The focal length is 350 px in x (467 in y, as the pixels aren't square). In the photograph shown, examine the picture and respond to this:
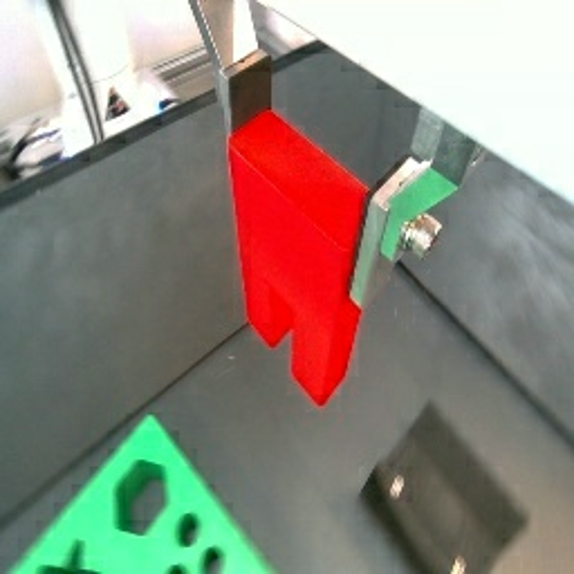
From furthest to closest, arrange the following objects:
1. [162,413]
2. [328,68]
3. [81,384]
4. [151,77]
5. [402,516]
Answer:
[151,77]
[328,68]
[162,413]
[81,384]
[402,516]

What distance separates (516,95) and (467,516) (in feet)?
1.297

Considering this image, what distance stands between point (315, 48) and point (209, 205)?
234mm

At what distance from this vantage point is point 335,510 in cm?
37.0

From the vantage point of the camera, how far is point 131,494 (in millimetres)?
358

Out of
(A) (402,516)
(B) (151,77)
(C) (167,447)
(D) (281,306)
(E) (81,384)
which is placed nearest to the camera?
(D) (281,306)

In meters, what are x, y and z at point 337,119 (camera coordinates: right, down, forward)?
(0.084, -0.187, 0.516)

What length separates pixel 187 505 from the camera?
32.4cm

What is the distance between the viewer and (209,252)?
440 millimetres

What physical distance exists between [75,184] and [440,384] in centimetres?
46.0

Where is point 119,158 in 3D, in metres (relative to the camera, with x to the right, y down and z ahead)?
(-0.179, -0.110, 0.390)

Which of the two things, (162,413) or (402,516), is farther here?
(162,413)

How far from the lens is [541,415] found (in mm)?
421

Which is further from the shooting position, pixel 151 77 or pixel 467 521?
pixel 151 77

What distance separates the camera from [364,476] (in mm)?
387

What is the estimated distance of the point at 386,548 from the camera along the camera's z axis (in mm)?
354

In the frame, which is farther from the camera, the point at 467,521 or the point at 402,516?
the point at 467,521

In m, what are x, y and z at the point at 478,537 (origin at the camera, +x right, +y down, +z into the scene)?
(0.202, 0.189, 0.353)

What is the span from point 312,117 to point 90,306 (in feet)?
1.117

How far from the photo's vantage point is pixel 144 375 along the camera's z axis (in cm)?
41.4

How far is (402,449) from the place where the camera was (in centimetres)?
39.4

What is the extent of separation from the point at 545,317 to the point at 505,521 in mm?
192

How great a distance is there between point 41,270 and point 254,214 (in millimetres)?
311
